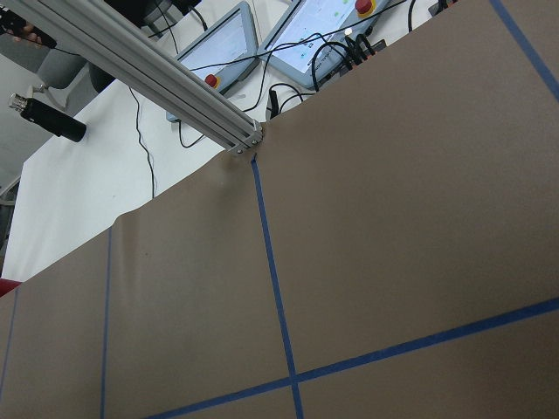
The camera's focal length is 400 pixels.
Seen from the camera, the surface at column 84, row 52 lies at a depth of 0.483 meters.
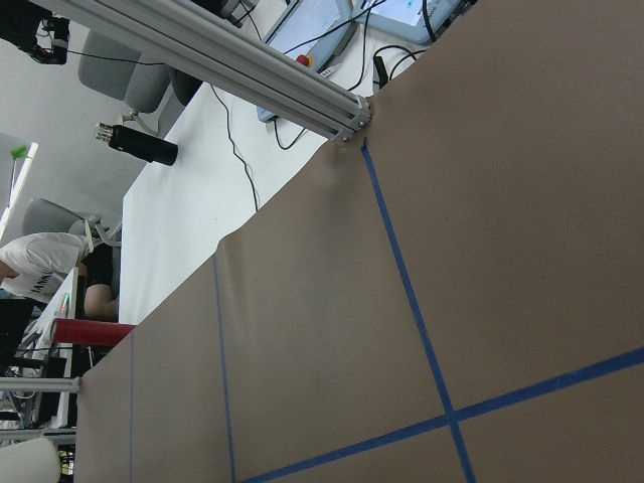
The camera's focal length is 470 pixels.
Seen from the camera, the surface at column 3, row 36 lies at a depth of 1.053 meters.
